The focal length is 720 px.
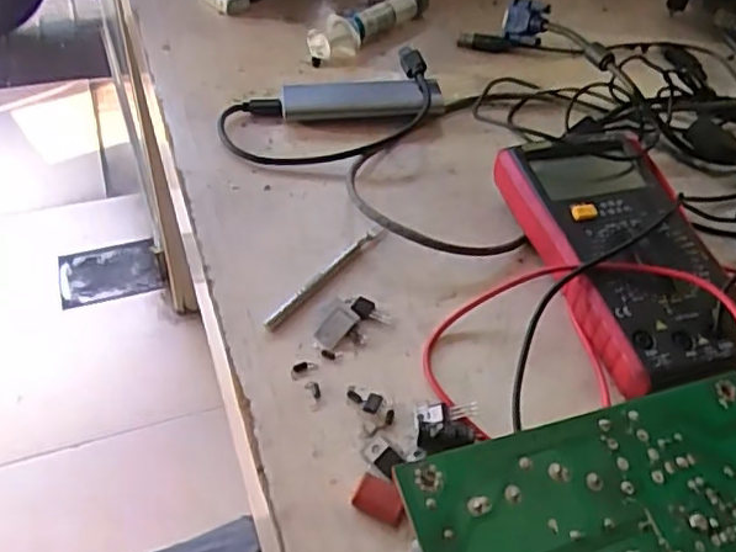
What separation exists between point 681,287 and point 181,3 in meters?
0.42

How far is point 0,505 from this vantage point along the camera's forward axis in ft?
3.52

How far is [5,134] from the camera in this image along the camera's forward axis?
1.51 m

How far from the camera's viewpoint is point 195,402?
1177 millimetres

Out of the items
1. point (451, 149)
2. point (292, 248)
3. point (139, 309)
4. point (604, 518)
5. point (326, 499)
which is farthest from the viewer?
point (139, 309)

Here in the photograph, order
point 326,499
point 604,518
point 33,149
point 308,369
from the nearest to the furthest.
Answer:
point 604,518 → point 326,499 → point 308,369 → point 33,149

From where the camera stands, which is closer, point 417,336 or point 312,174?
point 417,336

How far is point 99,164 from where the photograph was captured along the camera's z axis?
1462mm

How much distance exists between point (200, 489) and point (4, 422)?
1.019 ft

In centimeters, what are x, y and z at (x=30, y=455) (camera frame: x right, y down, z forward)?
(-49.2, 26.1, 109.3)

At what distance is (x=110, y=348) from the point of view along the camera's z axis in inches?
48.42

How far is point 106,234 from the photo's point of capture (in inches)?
52.35

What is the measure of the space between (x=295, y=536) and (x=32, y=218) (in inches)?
48.65

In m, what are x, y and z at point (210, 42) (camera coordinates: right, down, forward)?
(-0.112, -0.166, 0.515)

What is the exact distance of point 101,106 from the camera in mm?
1583

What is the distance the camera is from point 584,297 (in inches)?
13.41

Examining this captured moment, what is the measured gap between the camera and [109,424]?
1142mm

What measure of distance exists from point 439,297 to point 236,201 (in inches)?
5.09

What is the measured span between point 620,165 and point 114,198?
1165mm

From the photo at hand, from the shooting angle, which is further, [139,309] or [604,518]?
[139,309]

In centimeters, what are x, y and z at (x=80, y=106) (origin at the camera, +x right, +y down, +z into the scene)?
(-59.6, -35.3, 152.5)

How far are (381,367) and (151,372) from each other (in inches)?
37.46

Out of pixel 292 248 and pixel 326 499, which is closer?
pixel 326 499
